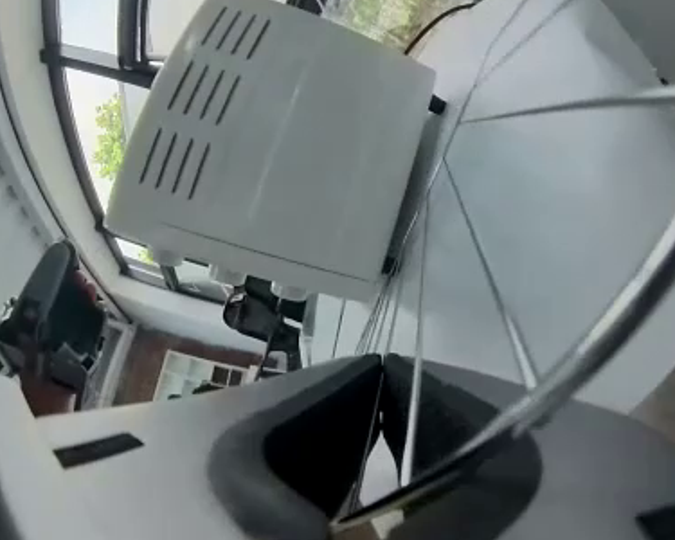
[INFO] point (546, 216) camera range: 119 mm
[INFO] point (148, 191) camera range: 201 mm
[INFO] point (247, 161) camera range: 212 mm
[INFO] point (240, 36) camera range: 187 mm
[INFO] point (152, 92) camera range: 184 mm
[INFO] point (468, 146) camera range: 197 mm
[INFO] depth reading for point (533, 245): 125 mm
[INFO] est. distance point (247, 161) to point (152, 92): 108 mm
